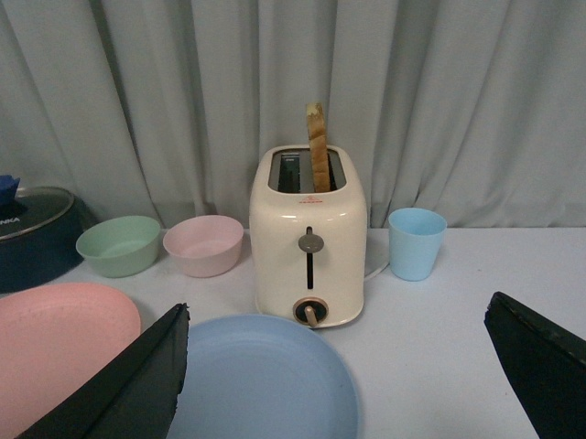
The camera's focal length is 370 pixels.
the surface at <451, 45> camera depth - 17.4 inches.
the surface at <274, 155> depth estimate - 19.9 inches.
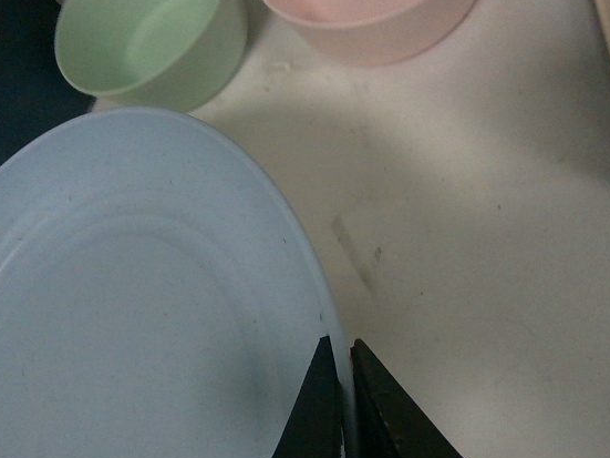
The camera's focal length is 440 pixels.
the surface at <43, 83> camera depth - 10.4 inches.
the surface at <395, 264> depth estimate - 7.7 inches.
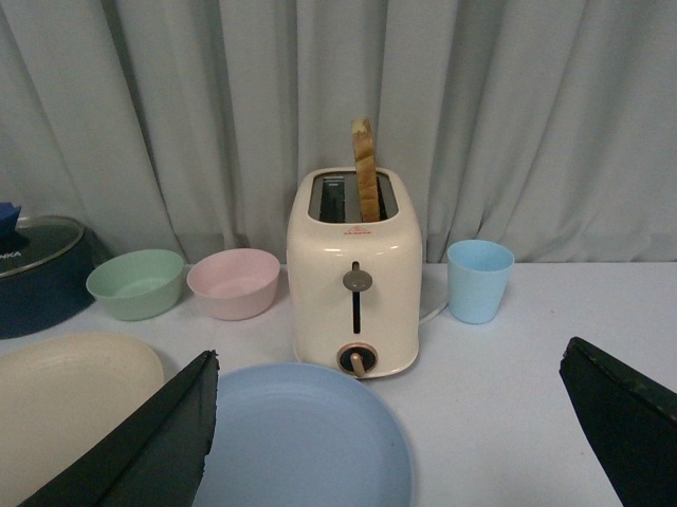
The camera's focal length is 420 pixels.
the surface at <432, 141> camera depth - 19.3 inches.
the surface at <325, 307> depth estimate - 15.1 inches.
